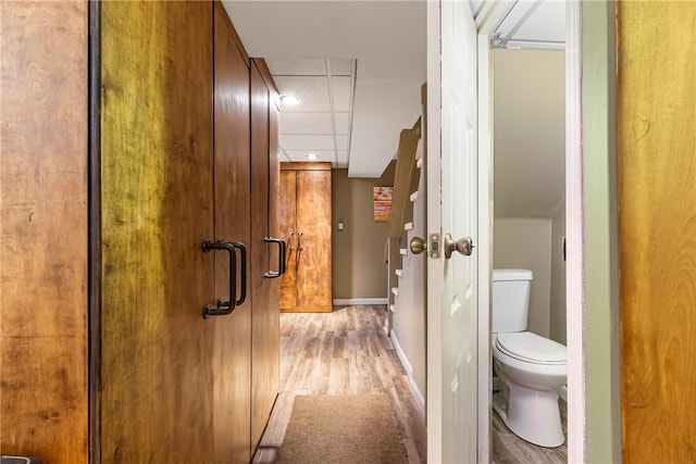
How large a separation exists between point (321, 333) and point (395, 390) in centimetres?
159

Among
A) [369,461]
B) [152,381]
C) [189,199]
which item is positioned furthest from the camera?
[369,461]

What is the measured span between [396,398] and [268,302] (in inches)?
43.7

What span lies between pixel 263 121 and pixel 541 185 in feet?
5.98

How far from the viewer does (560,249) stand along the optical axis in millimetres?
2234

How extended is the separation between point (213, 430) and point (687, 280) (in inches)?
49.6

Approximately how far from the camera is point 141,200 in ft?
2.29

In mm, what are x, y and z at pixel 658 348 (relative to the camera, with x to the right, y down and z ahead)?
(412, 154, 424)

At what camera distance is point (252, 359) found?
5.15ft

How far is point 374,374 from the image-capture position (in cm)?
257

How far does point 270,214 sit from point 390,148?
76.7 inches

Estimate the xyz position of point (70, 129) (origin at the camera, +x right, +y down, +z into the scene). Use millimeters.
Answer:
(-476, -175, 548)

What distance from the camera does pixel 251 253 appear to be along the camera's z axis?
1527mm

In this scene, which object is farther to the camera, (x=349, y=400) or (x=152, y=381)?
(x=349, y=400)

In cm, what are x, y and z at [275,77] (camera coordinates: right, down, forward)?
(-46, -98, 202)

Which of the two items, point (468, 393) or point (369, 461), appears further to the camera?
point (369, 461)

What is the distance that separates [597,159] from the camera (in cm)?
51

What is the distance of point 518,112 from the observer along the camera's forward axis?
190 cm

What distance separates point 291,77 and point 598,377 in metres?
2.08

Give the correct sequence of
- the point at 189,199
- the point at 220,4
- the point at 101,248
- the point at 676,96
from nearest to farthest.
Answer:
the point at 676,96
the point at 101,248
the point at 189,199
the point at 220,4

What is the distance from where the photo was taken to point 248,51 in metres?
1.50

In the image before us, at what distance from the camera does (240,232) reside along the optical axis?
1.39 meters

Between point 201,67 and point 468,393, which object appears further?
point 468,393
